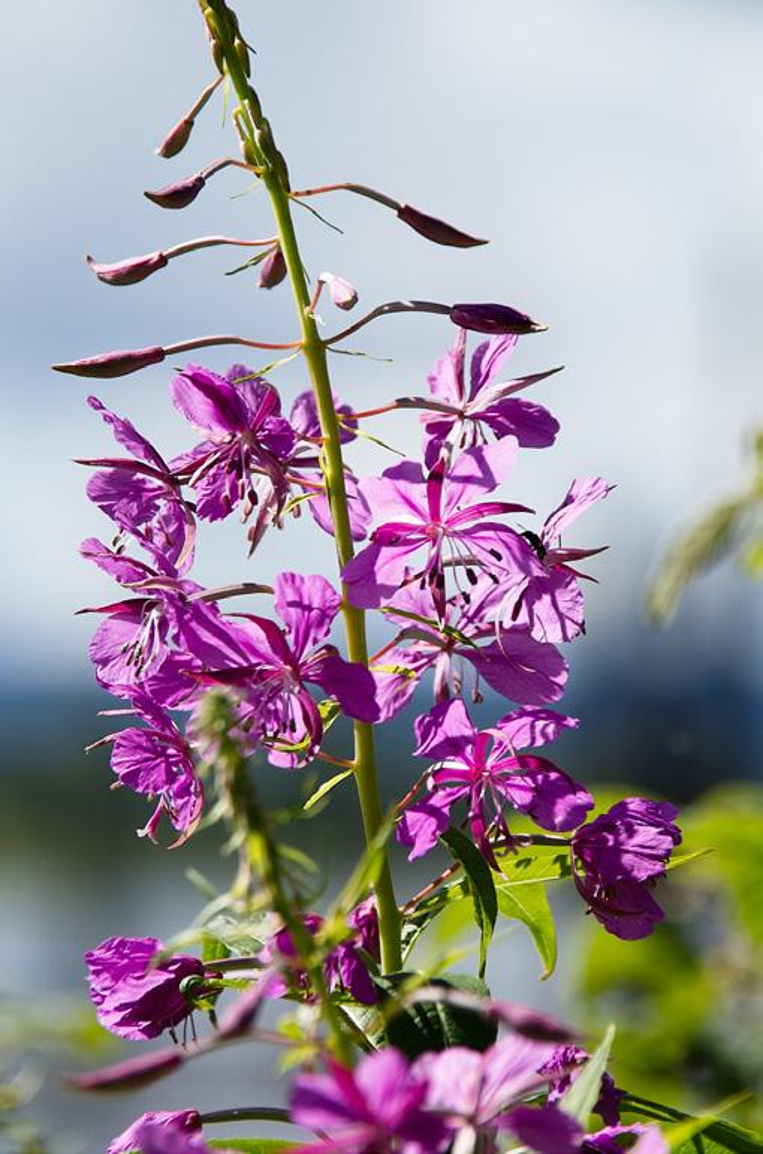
Estimate the unopened bud @ (129,1072)'s real width, not how big it looks in the image.
0.4 cm

Report the longest visible dimension of the purple flower @ (483,783).
3.0 cm

How far is the unopened bud @ (129,1072) from where the picture was taken?
25.7 cm

